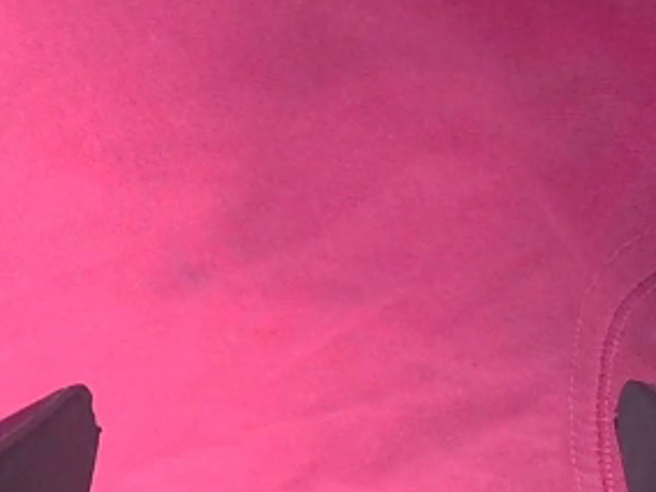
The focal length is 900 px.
**Now find how far the spot at pixel (347, 165) is from the spot at pixel (398, 400). Measure in cm.**
about 5.6 centimeters

**Please determine how far apart the spot at pixel (98, 93) and the spot at pixel (199, 243) are. Measure in cm.**
about 3.6 centimeters

**the spot at pixel (398, 400) vs the spot at pixel (516, 269), which is further away**
the spot at pixel (398, 400)

